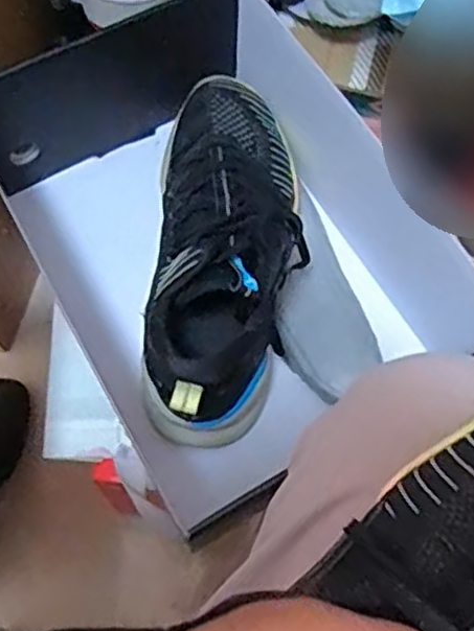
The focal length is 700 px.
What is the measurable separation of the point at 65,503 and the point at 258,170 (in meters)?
0.422

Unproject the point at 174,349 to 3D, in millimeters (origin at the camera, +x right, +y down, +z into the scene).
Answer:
(-38, 20, 421)

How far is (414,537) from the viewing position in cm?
22.9

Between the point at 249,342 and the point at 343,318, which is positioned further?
the point at 343,318

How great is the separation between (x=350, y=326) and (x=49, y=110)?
29.0cm

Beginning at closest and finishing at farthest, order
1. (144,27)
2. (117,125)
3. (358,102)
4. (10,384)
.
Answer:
1. (144,27)
2. (117,125)
3. (358,102)
4. (10,384)

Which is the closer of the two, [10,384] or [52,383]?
[52,383]

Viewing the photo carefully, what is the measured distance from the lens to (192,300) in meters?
0.437

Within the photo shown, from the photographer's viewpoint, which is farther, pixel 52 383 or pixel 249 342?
pixel 52 383

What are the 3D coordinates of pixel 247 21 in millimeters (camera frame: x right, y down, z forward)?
(8, -236, 551)

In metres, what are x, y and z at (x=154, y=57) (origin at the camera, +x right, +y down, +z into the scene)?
(-0.067, -0.208, 0.553)

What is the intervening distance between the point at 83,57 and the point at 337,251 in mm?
253

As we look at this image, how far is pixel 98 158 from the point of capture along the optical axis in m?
0.600

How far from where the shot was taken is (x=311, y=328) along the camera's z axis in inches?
21.70

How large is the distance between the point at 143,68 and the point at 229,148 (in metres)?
0.108

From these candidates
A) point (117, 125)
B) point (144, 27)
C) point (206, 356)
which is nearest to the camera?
point (206, 356)

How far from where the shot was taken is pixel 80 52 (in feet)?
1.644

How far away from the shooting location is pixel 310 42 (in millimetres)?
622

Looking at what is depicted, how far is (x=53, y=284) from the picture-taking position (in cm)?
61.3

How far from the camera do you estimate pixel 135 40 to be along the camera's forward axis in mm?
528

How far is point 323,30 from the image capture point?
2.037 ft

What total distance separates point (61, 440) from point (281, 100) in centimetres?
32.7

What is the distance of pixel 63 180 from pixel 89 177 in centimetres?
2.3
